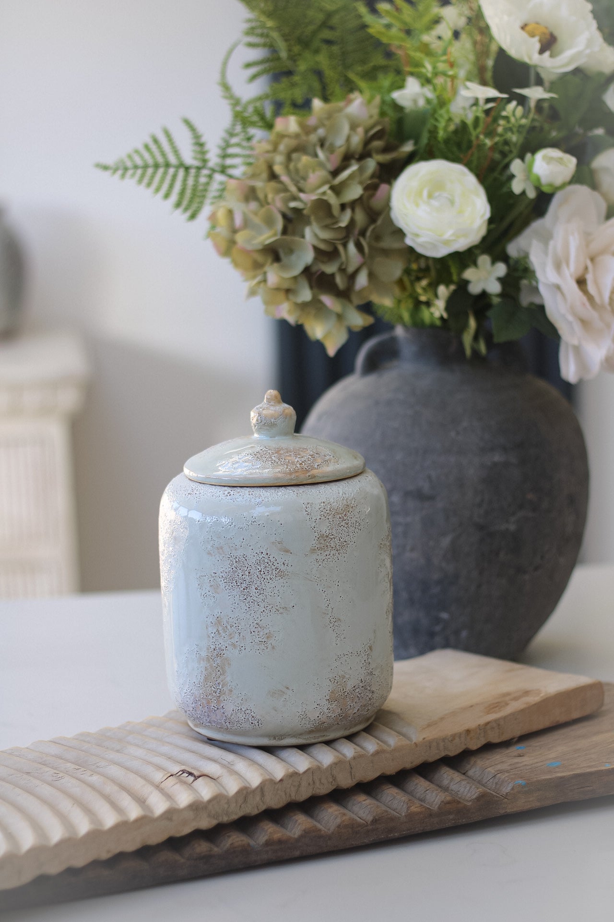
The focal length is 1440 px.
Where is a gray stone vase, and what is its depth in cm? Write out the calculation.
Pixel: (466, 485)
Edge pixels: (413, 330), (518, 651)
Size in the image = sqrt((518 - 413)^2 + (651 - 330)^2) = 338 px
Physical size: about 27.3 cm
Distance = focal length * physical size / size in the image = 1440 * 27.3 / 338 = 116.3 cm
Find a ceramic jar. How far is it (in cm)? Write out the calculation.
Pixel: (276, 588)
Edge pixels: (271, 391), (282, 742)
Size in the image = sqrt((282 - 271)^2 + (742 - 391)^2) = 351 px
Physical size: about 22.5 cm
Distance = focal length * physical size / size in the image = 1440 * 22.5 / 351 = 92.3 cm
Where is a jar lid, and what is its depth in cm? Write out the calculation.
Pixel: (273, 454)
Edge pixels: (185, 463), (356, 452)
Size in the image = sqrt((356 - 185)^2 + (463 - 452)^2) = 171 px
Physical size: about 11.1 cm
Distance = focal length * physical size / size in the image = 1440 * 11.1 / 171 = 93.5 cm
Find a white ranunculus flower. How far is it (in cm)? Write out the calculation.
Pixel: (439, 207)
Edge pixels: (398, 177), (481, 237)
Size in the image = sqrt((481 - 398)^2 + (237 - 177)^2) = 102 px
Physical size: about 7.8 cm
Distance = focal length * physical size / size in the image = 1440 * 7.8 / 102 = 110.1 cm
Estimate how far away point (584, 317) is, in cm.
110.0
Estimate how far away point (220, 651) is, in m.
0.92
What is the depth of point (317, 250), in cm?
114.3
